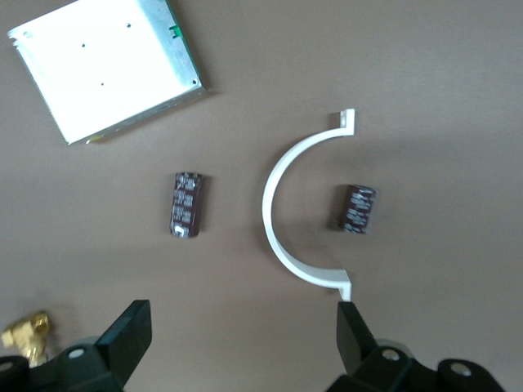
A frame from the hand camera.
(1) To reach the dark brown cylindrical capacitor seen at 188,200, how far do I go left or right, up or down, forward or back?
Solution: 6.3 cm left, 4.9 cm up, 14.7 cm forward
(2) Is the white curved bracket seen at 329,278 on the gripper's right or left side?
Solution: right
(3) If we only count the gripper's forward direction, how far is the white curved bracket seen at 329,278 from the fingertips?
Solution: 17.3 cm
